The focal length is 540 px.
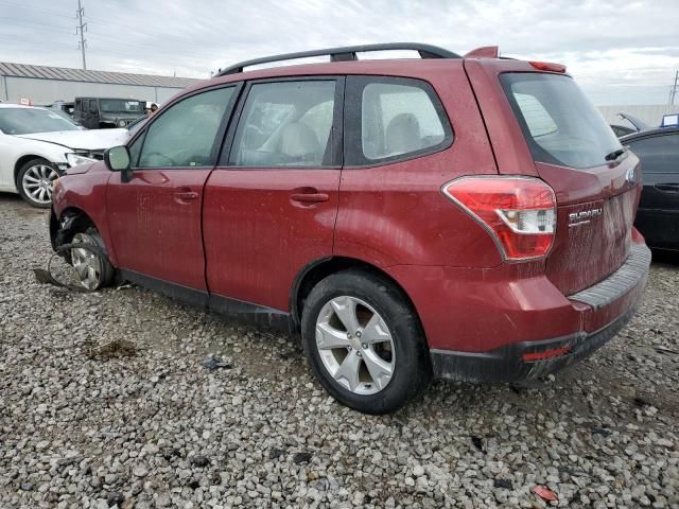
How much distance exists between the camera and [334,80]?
2.81 m

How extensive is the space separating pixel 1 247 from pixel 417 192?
558cm

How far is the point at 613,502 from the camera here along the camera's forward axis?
2.18m

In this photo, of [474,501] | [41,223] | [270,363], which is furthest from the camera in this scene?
[41,223]

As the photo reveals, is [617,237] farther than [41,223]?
No

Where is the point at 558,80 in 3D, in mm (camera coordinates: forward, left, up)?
(2773, -1115, 888)

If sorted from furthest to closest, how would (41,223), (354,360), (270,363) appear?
(41,223) → (270,363) → (354,360)

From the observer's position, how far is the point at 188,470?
2.39 m

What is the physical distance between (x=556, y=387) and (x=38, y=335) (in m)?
3.34

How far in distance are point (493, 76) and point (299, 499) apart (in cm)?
197

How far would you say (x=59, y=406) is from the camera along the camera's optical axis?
2.87 m

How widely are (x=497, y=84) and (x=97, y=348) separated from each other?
2889 mm

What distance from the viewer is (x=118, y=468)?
7.88ft

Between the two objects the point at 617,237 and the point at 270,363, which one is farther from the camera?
the point at 270,363

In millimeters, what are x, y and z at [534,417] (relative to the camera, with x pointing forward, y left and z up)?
(2779, -993, -831)

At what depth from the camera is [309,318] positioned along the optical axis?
2.84 m

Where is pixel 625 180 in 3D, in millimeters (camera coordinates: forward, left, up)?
(2721, -1428, 368)

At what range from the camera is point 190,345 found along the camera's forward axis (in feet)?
11.9

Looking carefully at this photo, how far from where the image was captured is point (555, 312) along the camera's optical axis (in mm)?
2229

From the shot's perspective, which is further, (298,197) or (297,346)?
(297,346)

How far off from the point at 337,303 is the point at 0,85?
37.1 meters

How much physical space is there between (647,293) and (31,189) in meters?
8.52

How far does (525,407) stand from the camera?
2863mm
